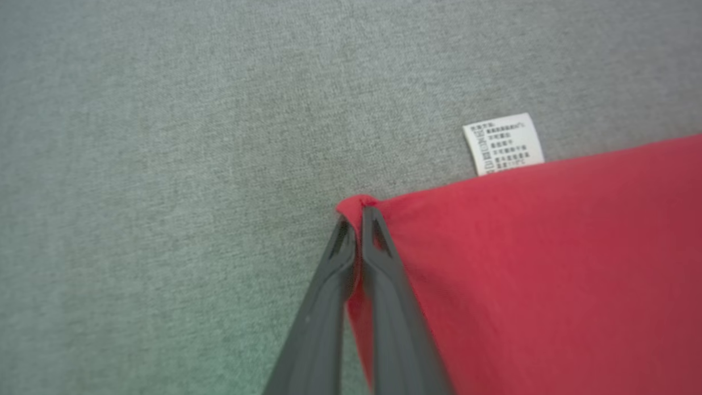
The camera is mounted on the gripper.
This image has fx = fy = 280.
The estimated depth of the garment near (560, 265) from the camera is 96 millimetres.
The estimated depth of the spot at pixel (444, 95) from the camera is 112 millimetres.
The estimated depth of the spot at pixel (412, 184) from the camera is 103 millimetres.
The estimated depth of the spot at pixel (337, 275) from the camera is 75 millimetres.
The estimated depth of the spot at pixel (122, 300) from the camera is 98 millimetres.
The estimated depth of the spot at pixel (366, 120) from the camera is 110 millimetres.
